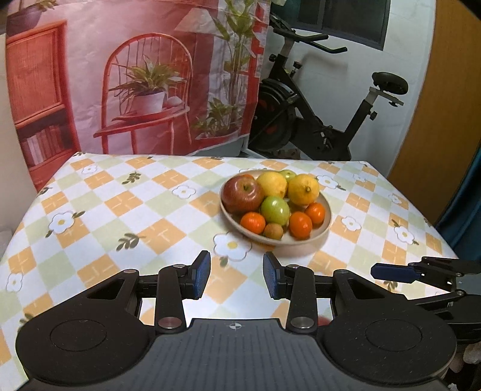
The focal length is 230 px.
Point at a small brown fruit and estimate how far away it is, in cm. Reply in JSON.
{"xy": [273, 231], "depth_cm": 31.9}
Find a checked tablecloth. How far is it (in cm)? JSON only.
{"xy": [126, 207], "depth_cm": 35.8}
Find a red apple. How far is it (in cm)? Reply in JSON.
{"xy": [243, 194], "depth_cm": 33.7}
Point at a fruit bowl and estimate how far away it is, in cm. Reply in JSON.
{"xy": [324, 228], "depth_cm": 34.2}
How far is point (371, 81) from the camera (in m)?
1.07
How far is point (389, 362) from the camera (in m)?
0.04
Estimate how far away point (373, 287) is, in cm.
7.7
